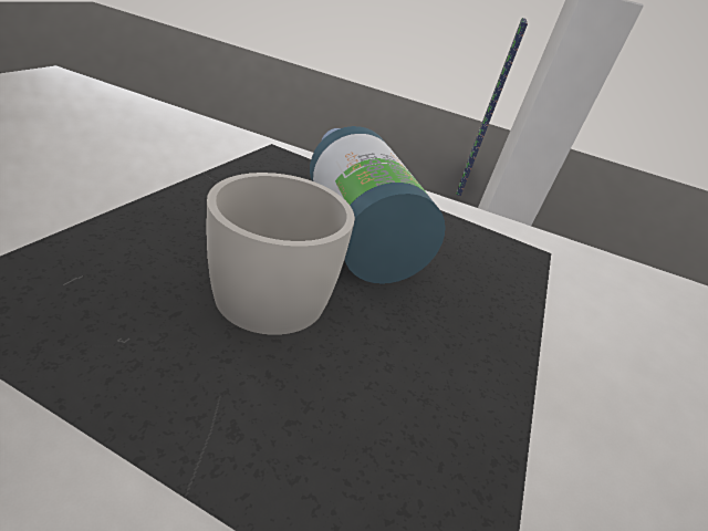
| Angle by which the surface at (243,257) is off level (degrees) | 89 |
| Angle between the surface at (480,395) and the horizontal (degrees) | 0 |
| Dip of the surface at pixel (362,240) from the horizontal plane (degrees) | 90 |
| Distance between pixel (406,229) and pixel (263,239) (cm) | 11 |
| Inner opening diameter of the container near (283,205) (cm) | 7 |
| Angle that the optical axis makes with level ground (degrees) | 34 |
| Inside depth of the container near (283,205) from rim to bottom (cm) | 6 |
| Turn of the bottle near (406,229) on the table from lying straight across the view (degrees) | 74 |
